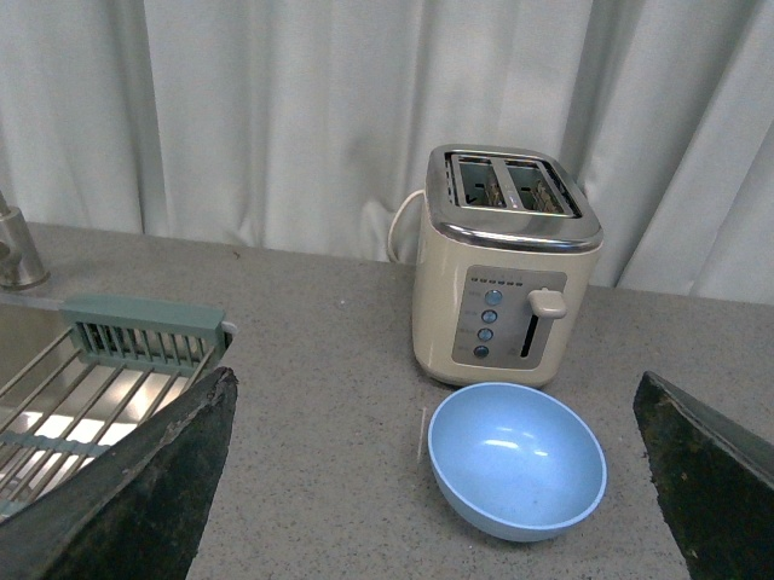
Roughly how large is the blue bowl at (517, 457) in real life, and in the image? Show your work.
Actual size ≈ 13.5 cm
Edges: (466, 386), (563, 531)
Apparent size = sqrt((563 - 466)^2 + (531 - 386)^2) = 174 px
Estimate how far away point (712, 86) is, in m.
0.54
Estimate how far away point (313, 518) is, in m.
0.36
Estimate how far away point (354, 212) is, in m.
0.67
